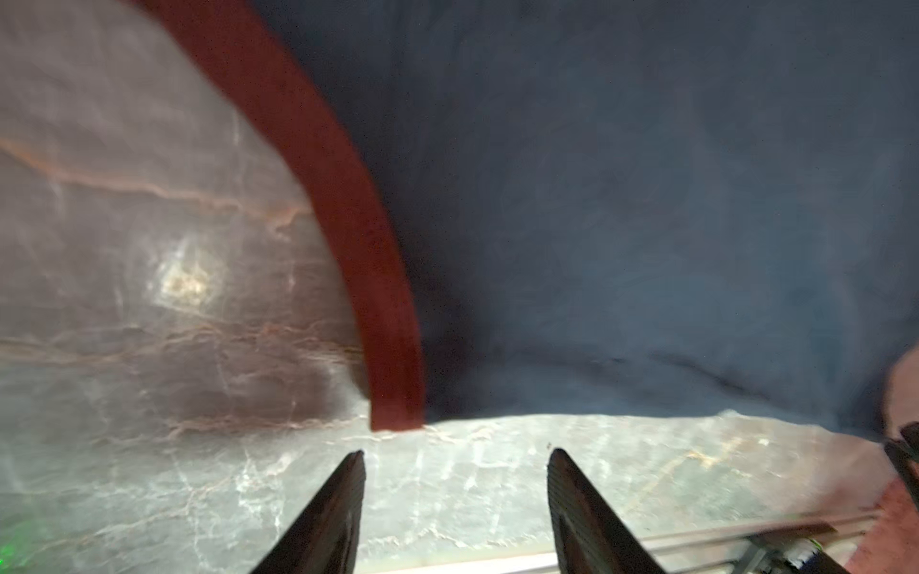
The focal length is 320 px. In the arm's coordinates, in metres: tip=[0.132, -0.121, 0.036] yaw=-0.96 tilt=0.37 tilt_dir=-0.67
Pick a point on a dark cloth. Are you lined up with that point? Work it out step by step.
Dark cloth: at (646, 172)
Spot straight below the gripper: (426, 403)
Error right in the picture ≈ 0.083 m
Error up in the picture ≈ 0.075 m
Picture right, in the arm's axes = (cos(yaw), sin(yaw)) = (cos(-0.96), sin(-0.96)) = (0.574, -0.819)
Picture up, in the arm's axes = (-sin(yaw), cos(yaw)) = (0.819, 0.574)
Move = error right × picture right + error up × picture up = 0.083 × (0.574, -0.819) + 0.075 × (0.819, 0.574) = (0.109, -0.025) m
Goal = tip + move = (0.132, -0.121) + (0.109, -0.025) = (0.241, -0.146) m
Length of the move = √(0.109² + (-0.025)²) = 0.112 m
Lined up (within 0.02 m)? 0.112 ≥ 0.02, so no
